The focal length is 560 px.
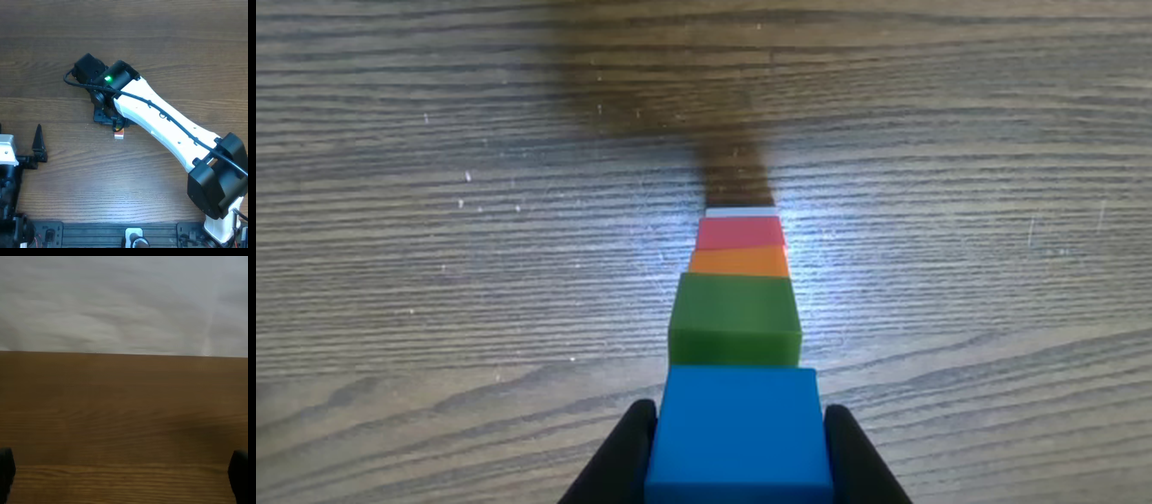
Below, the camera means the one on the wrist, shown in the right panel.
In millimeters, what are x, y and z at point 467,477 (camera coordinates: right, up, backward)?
(-105, -101, -255)

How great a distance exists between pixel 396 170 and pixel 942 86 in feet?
0.63

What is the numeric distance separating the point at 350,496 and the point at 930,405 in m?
0.26

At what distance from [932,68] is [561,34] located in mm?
125

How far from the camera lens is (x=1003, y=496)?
0.25 meters

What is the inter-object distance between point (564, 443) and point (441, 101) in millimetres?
146

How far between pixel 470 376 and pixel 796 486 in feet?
0.64

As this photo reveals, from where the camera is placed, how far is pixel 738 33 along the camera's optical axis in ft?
0.61

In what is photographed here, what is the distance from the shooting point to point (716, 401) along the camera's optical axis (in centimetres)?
8.8

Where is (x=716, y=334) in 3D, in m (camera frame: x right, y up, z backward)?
(0.003, -0.016, -0.110)

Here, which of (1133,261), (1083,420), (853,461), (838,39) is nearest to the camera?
(853,461)

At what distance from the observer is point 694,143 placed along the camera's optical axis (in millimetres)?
198

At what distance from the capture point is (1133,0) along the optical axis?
177mm

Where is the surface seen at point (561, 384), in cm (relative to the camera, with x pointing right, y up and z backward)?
(-5.9, -5.5, -23.5)

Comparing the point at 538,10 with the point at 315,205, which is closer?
the point at 538,10

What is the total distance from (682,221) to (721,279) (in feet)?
0.27

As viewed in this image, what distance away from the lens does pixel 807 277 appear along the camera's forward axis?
0.704 ft

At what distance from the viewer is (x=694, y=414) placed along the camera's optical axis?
8.5 centimetres

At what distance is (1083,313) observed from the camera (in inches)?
8.50

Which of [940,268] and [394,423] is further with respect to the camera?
[394,423]

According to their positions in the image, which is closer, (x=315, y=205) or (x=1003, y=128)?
(x=1003, y=128)

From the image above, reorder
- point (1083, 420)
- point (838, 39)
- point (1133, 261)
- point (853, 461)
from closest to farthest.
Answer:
point (853, 461) < point (838, 39) < point (1133, 261) < point (1083, 420)

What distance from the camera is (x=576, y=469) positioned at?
25.1cm
